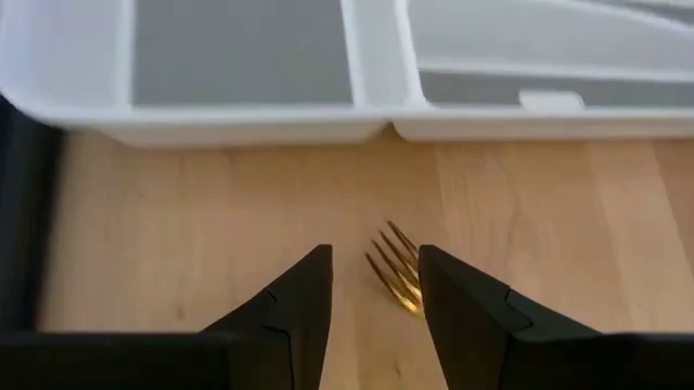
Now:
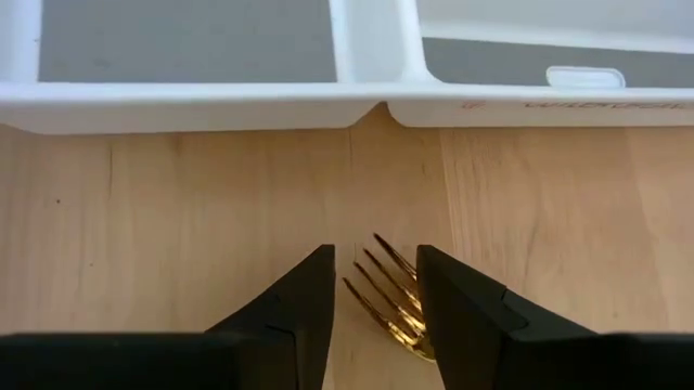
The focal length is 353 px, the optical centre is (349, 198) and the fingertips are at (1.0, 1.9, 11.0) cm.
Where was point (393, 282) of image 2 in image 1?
[399, 258]
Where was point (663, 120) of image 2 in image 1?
[614, 133]
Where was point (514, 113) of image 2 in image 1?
[494, 129]
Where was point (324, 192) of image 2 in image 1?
[347, 191]
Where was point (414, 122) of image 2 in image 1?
[415, 138]
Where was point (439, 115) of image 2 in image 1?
[434, 131]
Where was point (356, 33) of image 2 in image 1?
[367, 66]
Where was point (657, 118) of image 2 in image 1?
[609, 131]
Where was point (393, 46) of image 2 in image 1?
[398, 78]
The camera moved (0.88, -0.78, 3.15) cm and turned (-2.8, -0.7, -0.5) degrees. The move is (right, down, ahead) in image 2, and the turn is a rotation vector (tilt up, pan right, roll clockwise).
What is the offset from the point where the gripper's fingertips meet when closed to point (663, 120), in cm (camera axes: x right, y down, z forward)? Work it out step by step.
Match in image 1: (614, 133)
Lens distortion: small
Corrected for the turn = (614, 133) rotated by (2.8, 0.7, 0.5) degrees = (624, 117)
Parallax in x = 624 - 663 = -39 px
Pixels from centre = 624 - 349 = 275 px
Depth = (focal length * move right - pixels from centre * move ahead) / parallax = (353 * 0.88 - 275 * 3.15) / (-39) = (310.64 - 866.25) / (-39) = -555.61 / (-39) = 14.2 cm
Right of the camera ~ 12.8 cm
Down from the camera ~ -3.2 cm
From the fingertips = (right, down, depth) - fingertips = (12.8, -3.2, 14.2) - (1.0, 1.9, 11.0) = (11.8, -5.1, 3.2) cm
Would the fingertips close on that exact spot? no
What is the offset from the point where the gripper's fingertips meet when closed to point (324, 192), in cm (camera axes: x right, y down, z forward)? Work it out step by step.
Match in image 1: (347, 191)
Lens distortion: small
Corrected for the turn = (347, 191) rotated by (2.8, 0.7, 0.5) degrees = (351, 174)
Parallax in x = 351 - 324 = 27 px
Pixels from centre = 351 - 349 = 2 px
Depth = (focal length * move right - pixels from centre * move ahead) / parallax = (353 * 0.88 - 2 * 3.15) / 27 = (310.64 - 6.3) / 27 = 304.34 / 27 = 11.3 cm
Right of the camera = (x - centre x) * depth / focal length = (324 - 349) * 11.3 / 353 = -0.8 cm
Down from the camera = (y - centre y) * depth / focal length = (192 - 198) * 11.3 / 353 = -0.2 cm
From the fingertips = (right, down, depth) - fingertips = (-0.8, -0.2, 11.3) - (1.0, 1.9, 11.0) = (-1.8, -2.1, 0.3) cm
Would the fingertips close on that exact spot? no
